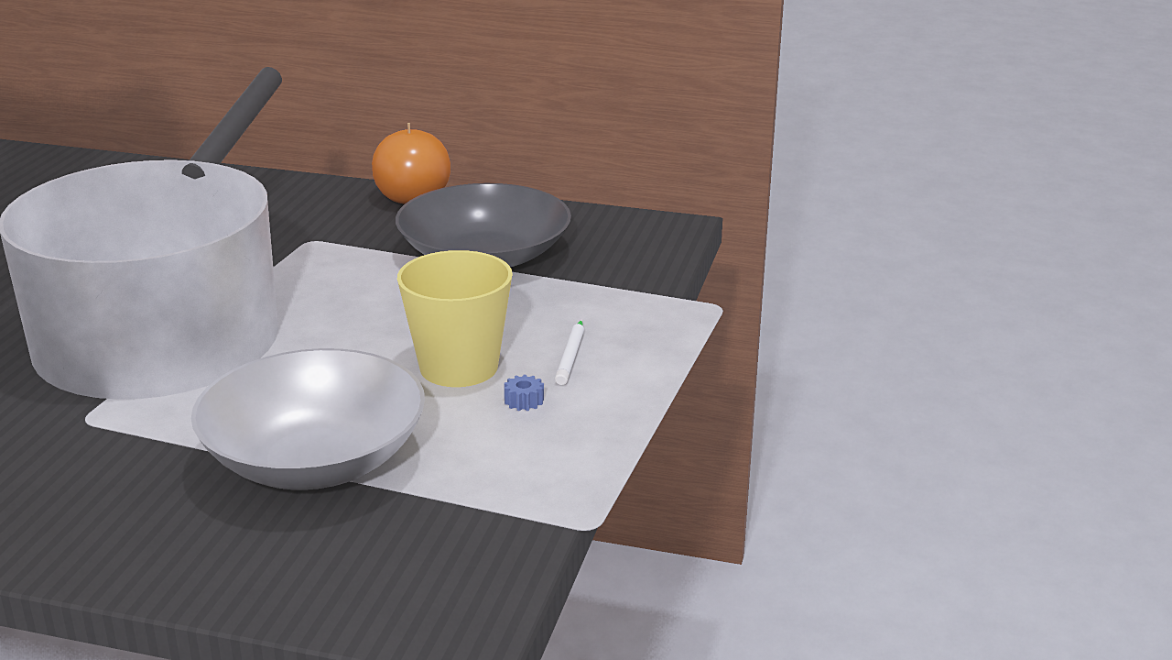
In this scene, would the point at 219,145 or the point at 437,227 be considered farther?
the point at 437,227

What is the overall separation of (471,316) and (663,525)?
0.916 m

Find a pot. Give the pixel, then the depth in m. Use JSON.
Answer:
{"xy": [151, 300], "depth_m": 1.015}

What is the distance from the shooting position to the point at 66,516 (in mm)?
921

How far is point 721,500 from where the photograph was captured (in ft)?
6.036

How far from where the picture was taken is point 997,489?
6.684 feet

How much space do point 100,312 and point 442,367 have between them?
0.252m

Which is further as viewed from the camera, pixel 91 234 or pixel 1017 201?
pixel 1017 201

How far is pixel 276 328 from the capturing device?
1141 millimetres

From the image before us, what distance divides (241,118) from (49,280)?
0.279 meters

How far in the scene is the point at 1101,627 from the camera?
1.770 m

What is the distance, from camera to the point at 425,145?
4.415 feet

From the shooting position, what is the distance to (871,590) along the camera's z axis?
1833 mm

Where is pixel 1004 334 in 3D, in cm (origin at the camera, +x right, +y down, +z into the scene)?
(73.8, 0.7, 245.9)

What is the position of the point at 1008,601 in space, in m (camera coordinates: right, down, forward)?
(0.549, 0.353, 1.814)

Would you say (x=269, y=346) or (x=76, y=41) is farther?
(x=76, y=41)

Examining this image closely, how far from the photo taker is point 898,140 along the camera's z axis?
10.846 feet

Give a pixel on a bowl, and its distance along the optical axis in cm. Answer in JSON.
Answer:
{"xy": [484, 221], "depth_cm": 132.3}

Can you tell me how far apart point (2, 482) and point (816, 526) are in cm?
124.7
